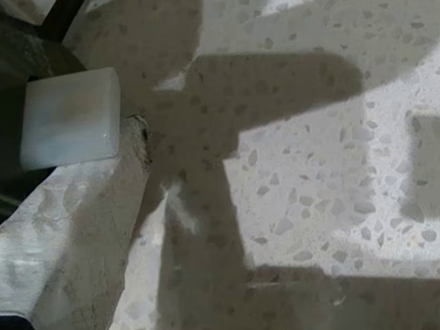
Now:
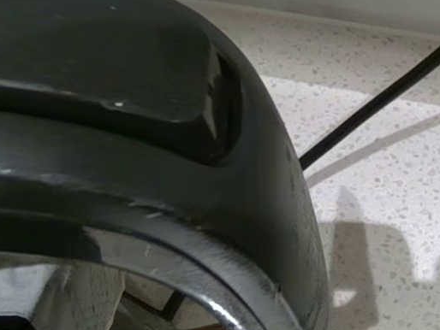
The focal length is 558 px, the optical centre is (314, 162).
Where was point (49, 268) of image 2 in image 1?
on the gripper
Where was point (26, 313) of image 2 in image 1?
on the gripper
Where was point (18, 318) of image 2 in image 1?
on the gripper
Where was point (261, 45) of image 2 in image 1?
out of view
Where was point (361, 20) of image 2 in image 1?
out of view
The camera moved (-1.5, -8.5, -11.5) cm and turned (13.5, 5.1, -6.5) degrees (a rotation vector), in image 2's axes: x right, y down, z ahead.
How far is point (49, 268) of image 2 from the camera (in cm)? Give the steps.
Match in image 1: it moves with the camera, so can't triangulate
Estimated depth ~ 7.9 cm
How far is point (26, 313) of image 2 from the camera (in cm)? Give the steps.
Match in image 1: it moves with the camera, so can't triangulate
Estimated depth ~ 7.1 cm
